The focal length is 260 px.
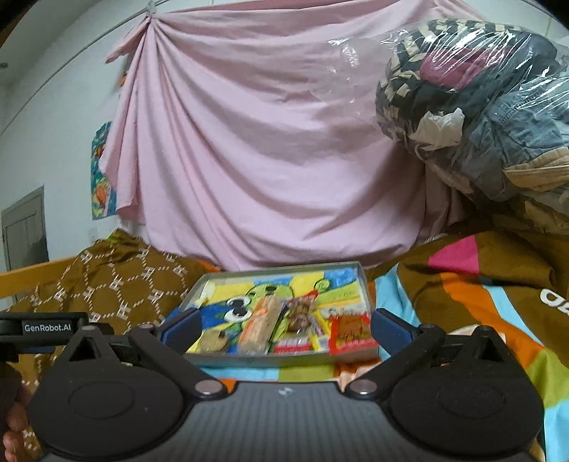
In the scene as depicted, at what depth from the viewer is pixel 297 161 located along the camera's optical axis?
63.5cm

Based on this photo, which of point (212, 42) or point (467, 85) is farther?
point (212, 42)

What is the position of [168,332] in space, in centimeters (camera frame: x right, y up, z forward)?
(-4.6, -3.3, 9.1)

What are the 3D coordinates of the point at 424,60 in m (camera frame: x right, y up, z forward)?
(0.223, 0.302, 0.305)

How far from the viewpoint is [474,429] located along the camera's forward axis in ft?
0.109

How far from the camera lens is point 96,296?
436 millimetres

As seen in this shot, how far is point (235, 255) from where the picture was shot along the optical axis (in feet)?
2.123

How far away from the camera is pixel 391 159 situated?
57.7 centimetres

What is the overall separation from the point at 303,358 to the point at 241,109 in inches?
23.96

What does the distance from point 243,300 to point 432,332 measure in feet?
1.575

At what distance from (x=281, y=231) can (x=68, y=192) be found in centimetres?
100.6

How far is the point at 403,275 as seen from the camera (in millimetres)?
419

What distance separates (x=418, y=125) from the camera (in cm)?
37.0

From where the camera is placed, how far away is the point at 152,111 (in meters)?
0.649

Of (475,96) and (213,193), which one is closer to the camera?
(475,96)

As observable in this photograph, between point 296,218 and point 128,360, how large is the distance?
566mm

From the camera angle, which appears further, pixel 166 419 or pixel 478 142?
pixel 478 142

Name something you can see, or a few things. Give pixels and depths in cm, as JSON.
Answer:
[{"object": "red packet", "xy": [351, 336], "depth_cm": 33.6}, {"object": "round snack", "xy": [212, 342], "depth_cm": 38.7}, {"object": "tray", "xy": [275, 360], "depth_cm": 33.9}, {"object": "orange bar", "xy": [258, 328], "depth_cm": 36.7}]
